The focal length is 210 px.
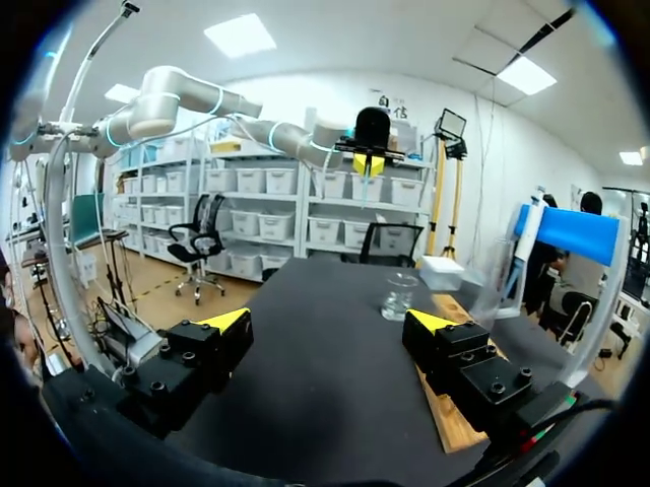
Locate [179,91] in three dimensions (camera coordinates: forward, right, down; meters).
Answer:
(0.338, -0.372, -0.362)

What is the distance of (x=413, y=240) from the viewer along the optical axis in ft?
5.220

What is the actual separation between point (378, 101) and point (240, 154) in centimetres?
164.6

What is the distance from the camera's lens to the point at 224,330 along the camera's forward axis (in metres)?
0.082

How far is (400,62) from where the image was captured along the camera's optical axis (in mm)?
1705

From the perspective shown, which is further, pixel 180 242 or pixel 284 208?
pixel 284 208

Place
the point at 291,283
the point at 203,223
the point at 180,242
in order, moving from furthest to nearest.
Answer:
the point at 203,223 > the point at 180,242 > the point at 291,283

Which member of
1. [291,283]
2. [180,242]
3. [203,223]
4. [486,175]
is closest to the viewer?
[291,283]

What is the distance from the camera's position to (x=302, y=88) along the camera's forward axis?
7.061 feet

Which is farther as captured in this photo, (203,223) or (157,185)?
(157,185)

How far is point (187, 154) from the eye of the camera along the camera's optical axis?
6.356ft

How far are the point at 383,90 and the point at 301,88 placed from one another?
99.4 centimetres

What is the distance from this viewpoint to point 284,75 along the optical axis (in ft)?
7.004

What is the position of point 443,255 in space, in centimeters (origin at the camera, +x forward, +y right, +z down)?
(189.0, 111.9, 17.3)

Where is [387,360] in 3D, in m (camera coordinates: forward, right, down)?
(0.274, 0.087, 0.184)

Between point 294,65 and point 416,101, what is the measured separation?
5.124 ft

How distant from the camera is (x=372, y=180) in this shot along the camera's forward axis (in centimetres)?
177.9

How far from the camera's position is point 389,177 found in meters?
2.168

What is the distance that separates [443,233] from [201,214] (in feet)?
8.504

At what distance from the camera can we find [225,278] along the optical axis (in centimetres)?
221.2

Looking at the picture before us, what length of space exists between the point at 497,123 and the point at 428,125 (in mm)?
1124

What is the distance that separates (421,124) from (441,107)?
15.87 inches

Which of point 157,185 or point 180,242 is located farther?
point 157,185
